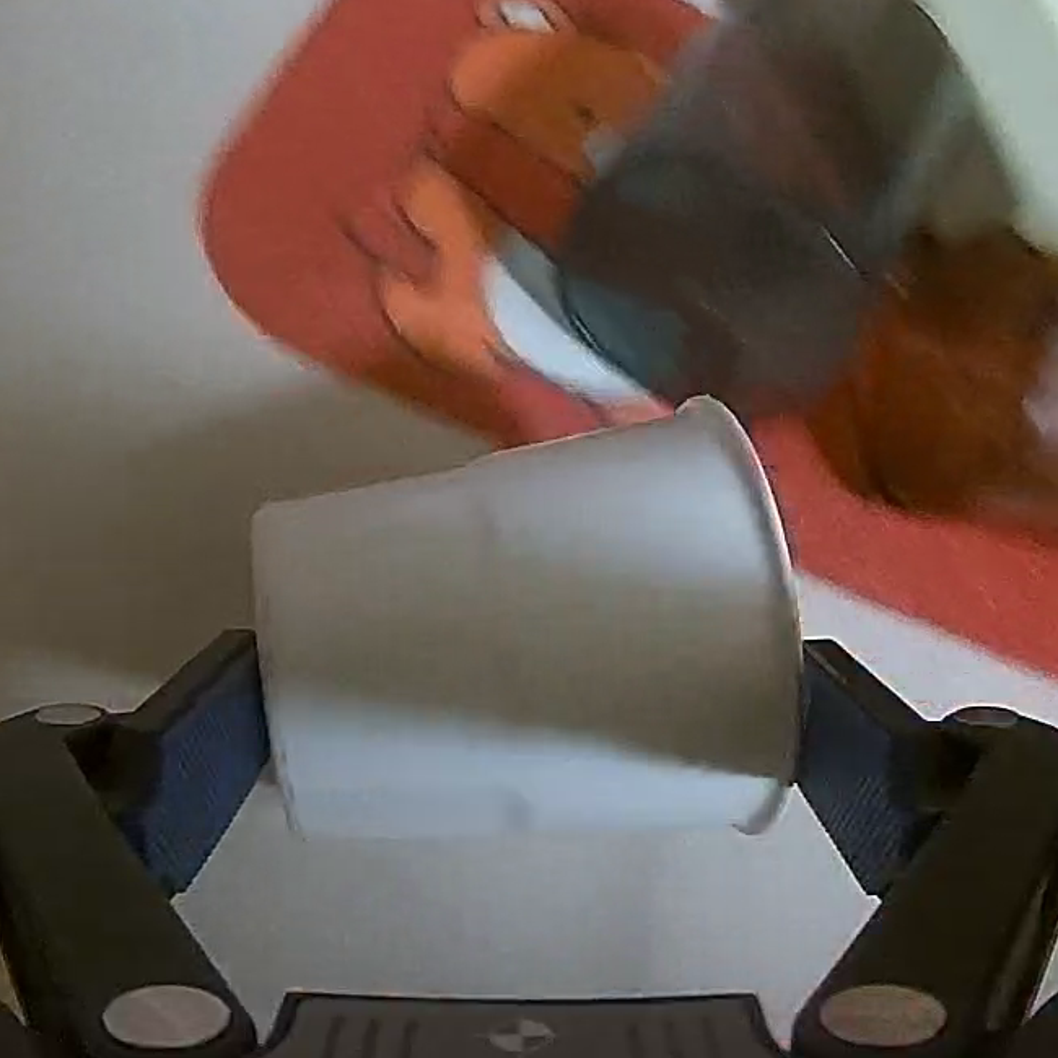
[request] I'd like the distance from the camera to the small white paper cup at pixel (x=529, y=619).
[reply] The camera is 13.3cm from the small white paper cup at pixel (x=529, y=619).
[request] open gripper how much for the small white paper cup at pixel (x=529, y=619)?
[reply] Looks like 6.2cm.
